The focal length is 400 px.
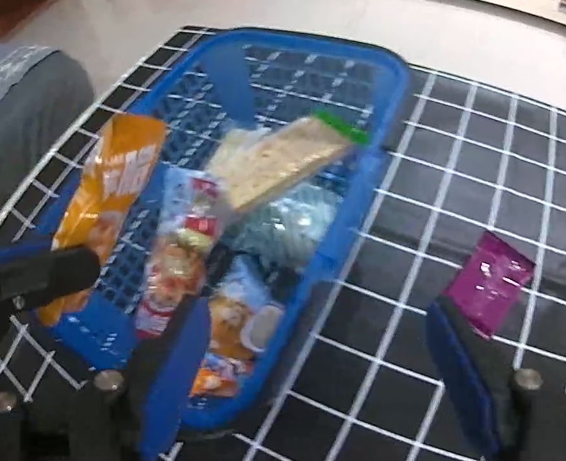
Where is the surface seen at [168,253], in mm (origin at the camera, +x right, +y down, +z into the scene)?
(-86, 18, 286)

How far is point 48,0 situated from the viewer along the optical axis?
225.6cm

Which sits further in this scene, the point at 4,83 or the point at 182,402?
the point at 4,83

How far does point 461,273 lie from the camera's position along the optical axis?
0.284m

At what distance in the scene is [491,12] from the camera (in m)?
1.200

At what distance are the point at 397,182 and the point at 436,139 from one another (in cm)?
7.1

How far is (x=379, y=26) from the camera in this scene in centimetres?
122.7

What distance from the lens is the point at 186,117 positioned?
0.308 m

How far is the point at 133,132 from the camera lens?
141 mm

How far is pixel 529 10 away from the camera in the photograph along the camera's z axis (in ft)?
3.650

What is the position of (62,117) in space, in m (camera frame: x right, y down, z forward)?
(-0.462, -0.221, 0.697)

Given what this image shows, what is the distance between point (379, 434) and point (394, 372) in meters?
0.047

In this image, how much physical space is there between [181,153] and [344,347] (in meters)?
0.201

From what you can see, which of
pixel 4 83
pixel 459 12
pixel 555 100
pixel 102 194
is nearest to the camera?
pixel 102 194

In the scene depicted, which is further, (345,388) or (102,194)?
(345,388)

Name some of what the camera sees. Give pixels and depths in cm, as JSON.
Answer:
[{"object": "cracker pack", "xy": [277, 161], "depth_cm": 28.6}, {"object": "purple packet", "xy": [489, 283], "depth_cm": 27.6}, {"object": "bag", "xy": [111, 193], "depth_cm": 14.1}]

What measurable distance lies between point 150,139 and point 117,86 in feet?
1.452

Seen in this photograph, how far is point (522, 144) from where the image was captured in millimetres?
345
